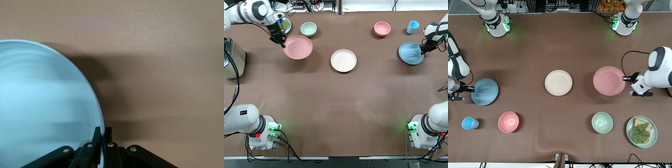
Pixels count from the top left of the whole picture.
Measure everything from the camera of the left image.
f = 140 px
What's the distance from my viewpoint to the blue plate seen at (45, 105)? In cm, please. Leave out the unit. 17.7
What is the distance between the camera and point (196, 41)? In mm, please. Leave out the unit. 142
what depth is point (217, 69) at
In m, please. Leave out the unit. 0.148
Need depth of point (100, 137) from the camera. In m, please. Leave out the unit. 0.138
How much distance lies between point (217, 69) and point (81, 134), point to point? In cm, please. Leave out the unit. 18.0
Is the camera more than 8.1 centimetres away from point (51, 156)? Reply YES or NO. YES
